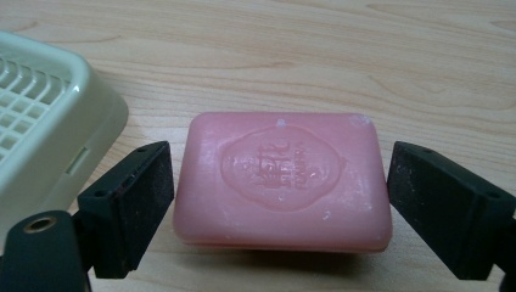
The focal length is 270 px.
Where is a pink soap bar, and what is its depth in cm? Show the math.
Location: (281, 189)
Opposite edges: (180, 177), (385, 184)
Size in pixels = √((385 - 180)² + (184 - 177)²) = 205 px
Real size ≈ 6.3 cm
Distance = focal length · real size / size in pixels = 270 · 6.3 / 205 = 8.3 cm
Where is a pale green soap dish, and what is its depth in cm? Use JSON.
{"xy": [63, 112], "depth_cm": 10.8}
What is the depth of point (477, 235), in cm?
6.2
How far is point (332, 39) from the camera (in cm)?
16.4
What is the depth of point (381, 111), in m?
0.139
